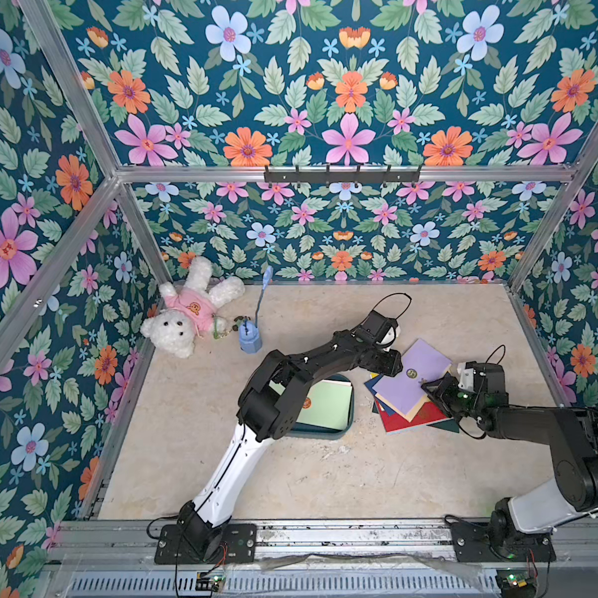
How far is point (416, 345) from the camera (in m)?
1.06
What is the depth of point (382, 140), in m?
0.89
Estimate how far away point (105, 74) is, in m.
0.78
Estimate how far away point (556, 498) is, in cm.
53.0
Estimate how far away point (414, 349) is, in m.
1.04
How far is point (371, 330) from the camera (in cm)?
83.3
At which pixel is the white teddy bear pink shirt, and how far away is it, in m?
(184, 315), 1.019 m
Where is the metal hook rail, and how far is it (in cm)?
(357, 176), 93.9 cm
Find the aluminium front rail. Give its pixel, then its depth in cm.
(401, 553), 74.5 cm
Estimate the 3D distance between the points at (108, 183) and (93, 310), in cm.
32.4
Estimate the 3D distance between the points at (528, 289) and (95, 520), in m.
1.35
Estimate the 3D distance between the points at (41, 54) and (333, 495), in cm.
109.6
